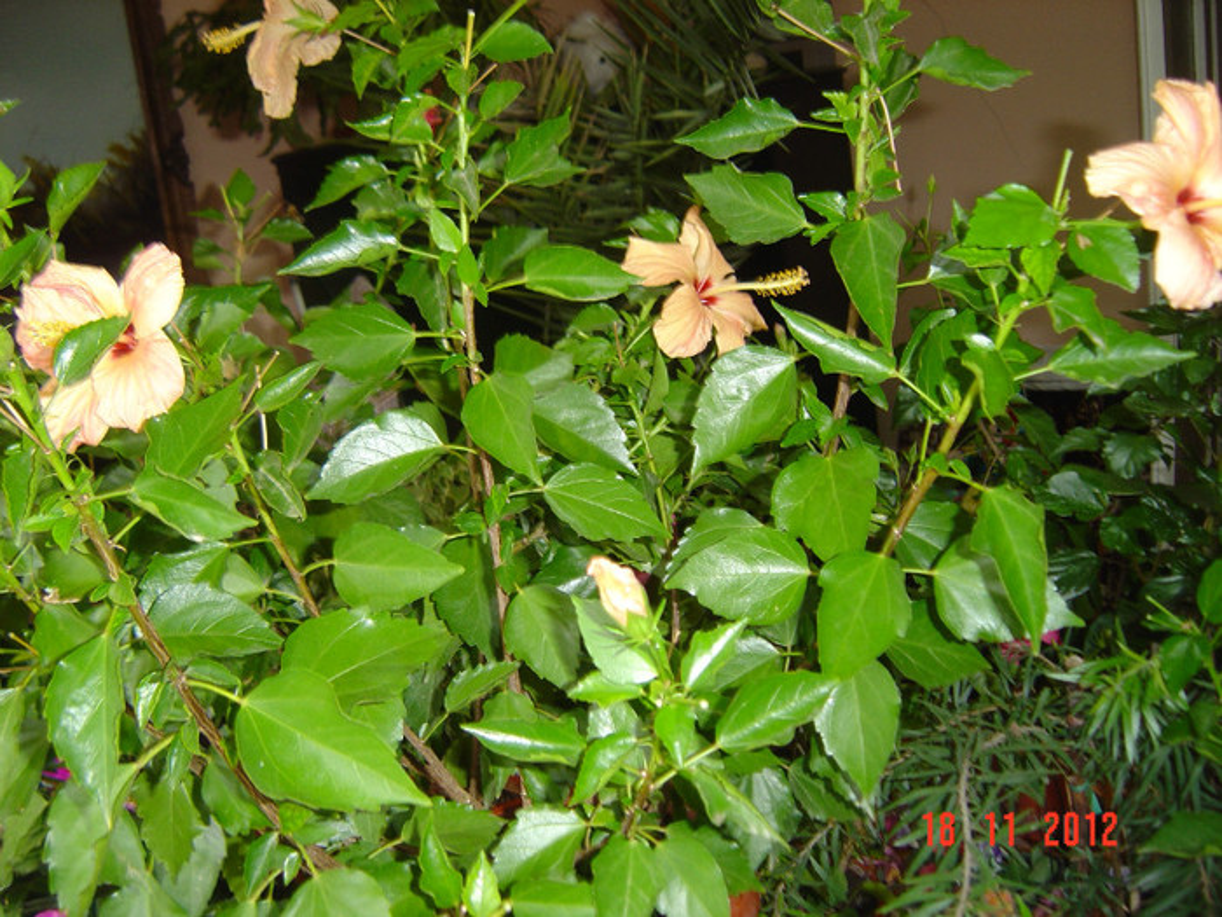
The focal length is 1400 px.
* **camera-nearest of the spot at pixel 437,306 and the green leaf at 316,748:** the green leaf at 316,748
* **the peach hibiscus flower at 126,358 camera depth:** 69.0 cm
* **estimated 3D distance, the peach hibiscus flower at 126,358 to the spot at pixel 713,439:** 29.7 cm
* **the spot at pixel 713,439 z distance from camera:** 72.8 cm
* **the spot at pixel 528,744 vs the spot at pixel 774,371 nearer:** the spot at pixel 528,744
